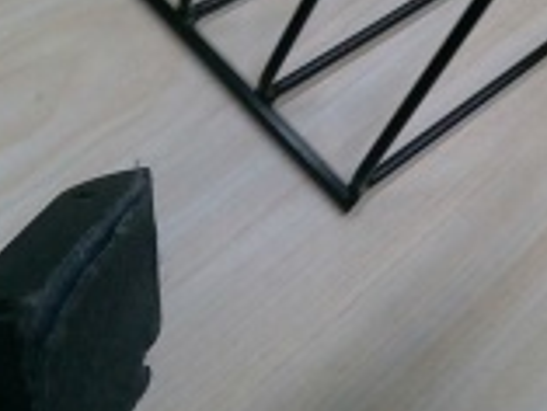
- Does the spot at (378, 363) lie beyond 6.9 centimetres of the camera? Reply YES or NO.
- YES
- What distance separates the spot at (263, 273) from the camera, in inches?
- Depth: 6.6 inches.
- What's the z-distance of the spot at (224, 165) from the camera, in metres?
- 0.180 metres or so.
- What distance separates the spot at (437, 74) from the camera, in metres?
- 0.175 metres, roughly.
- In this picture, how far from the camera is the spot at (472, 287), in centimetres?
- About 17.0 centimetres.
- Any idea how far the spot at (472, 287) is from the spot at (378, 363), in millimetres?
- Just about 29 millimetres.
